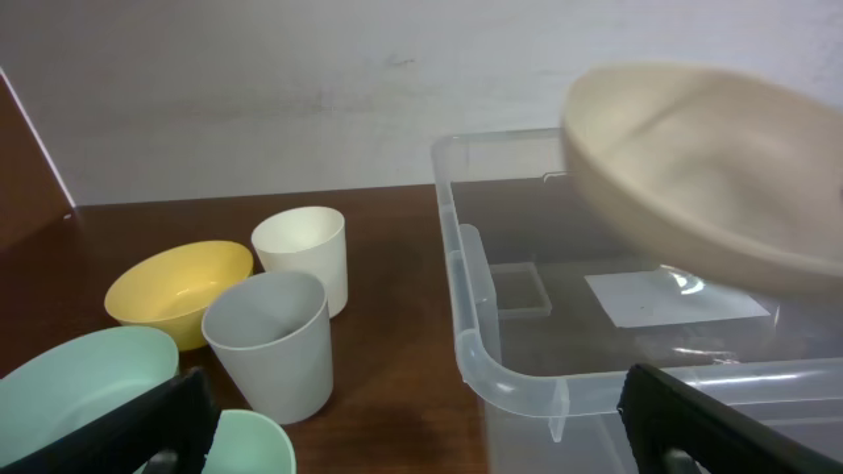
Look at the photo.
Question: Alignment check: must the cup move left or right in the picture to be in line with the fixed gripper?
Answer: right

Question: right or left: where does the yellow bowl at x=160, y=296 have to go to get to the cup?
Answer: right

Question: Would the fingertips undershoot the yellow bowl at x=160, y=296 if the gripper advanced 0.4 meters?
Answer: no

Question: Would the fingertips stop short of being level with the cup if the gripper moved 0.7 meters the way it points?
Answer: no

